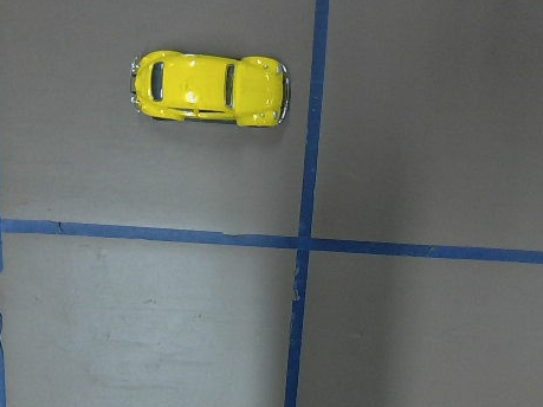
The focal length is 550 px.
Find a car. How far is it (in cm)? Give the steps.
Location: (176, 86)
Edges: (130, 84), (289, 93)
Apparent span = √((289 − 130)² + (93 − 84)²) = 159 px
Real span ≈ 11.5 cm
Distance = focal length × real span / apparent span = 550 × 11.5 / 159 = 39.8 cm
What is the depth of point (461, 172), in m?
0.424
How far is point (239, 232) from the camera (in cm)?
43.2
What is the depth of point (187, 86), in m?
0.380
